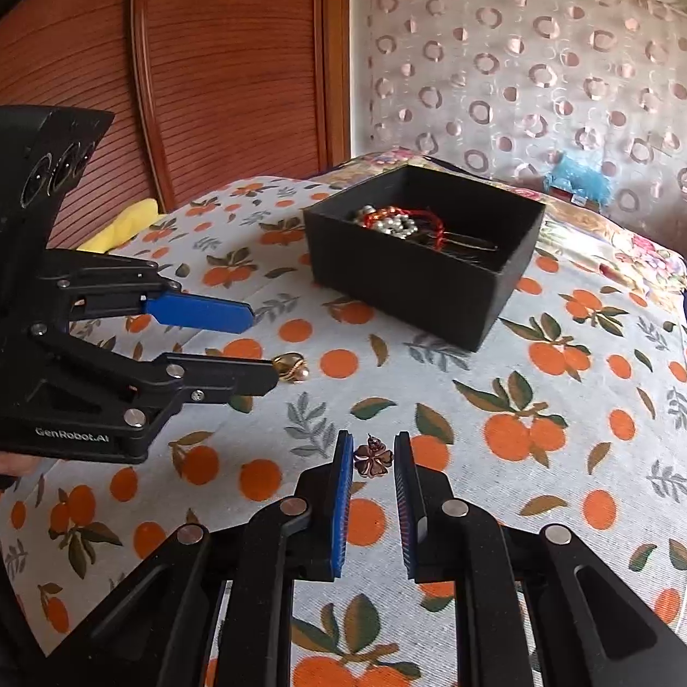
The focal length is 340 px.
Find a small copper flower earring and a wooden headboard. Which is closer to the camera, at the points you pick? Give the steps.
Small copper flower earring: pixel (374, 456), depth ≈ 12.5 cm
Wooden headboard: pixel (185, 102), depth ≈ 60.0 cm
Comparison: 12.5 < 60.0
Closer: small copper flower earring
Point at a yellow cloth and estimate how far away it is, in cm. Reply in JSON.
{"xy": [125, 227], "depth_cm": 48.6}
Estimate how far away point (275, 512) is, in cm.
7.4
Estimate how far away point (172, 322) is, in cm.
14.9
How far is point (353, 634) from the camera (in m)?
0.10
